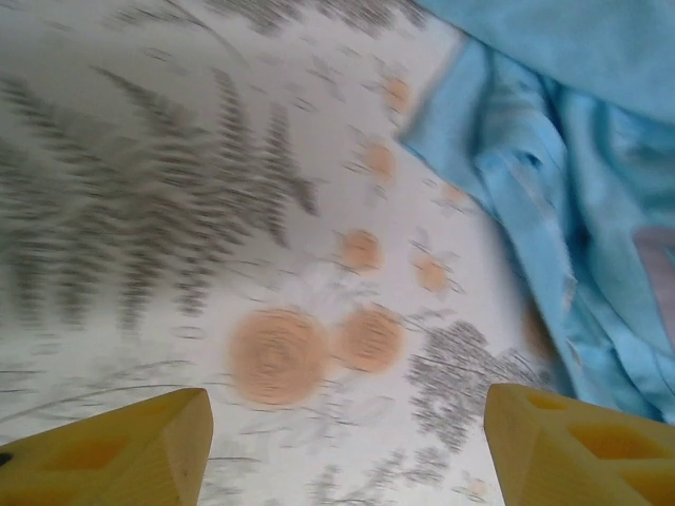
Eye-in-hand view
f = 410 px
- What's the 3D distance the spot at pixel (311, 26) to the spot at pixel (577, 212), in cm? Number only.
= 16.2
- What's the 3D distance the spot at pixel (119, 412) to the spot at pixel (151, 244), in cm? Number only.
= 9.0
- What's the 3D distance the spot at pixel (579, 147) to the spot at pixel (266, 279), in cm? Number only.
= 17.5
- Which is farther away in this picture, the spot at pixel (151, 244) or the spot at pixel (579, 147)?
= spot at pixel (579, 147)
